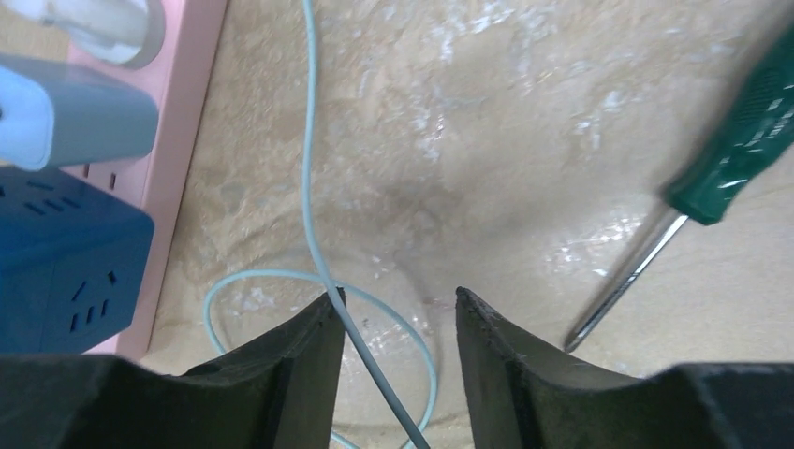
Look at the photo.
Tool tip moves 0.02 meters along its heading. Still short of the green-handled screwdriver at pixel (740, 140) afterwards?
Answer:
Yep
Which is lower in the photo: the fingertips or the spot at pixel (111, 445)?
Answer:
The spot at pixel (111, 445)
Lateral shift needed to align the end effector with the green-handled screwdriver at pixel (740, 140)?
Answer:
114 millimeters right
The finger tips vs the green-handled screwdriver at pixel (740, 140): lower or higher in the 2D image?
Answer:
Lower
